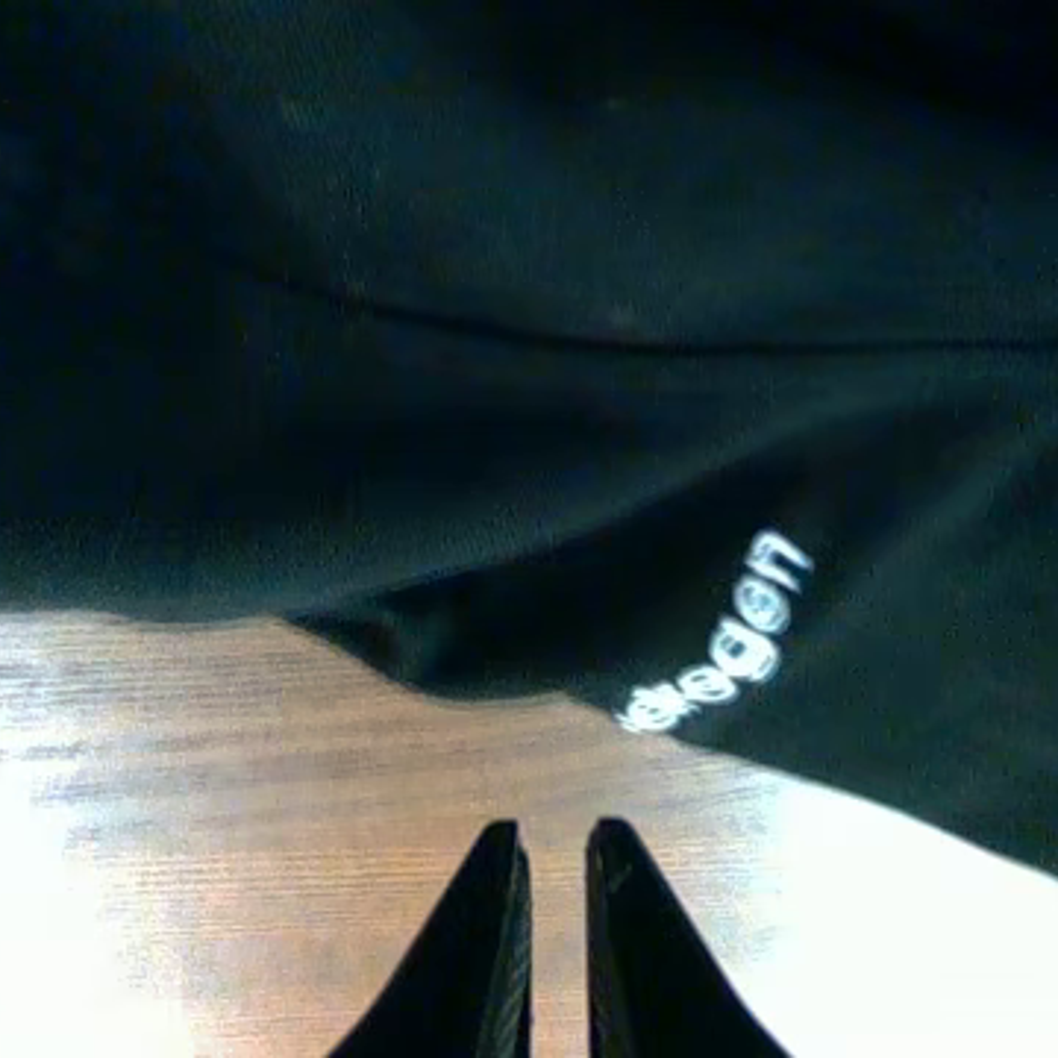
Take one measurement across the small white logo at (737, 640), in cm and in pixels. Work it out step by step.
Physical span ≈ 4.0 cm
Edges: (666, 730), (805, 555)
Span in the image = √((805 - 666)² + (730 - 555)²) = 223 px
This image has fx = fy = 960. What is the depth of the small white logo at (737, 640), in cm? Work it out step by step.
Distance from the camera = focal length × physical span / span in the image = 960 × 4.0 / 223 = 17.2 cm
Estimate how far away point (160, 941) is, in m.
0.21
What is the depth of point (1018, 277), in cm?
14.6
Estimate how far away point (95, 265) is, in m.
0.14
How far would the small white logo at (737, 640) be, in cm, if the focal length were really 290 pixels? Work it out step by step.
Distance from the camera = focal length × physical span / span in the image = 290 × 4.0 / 223 = 5.2 cm
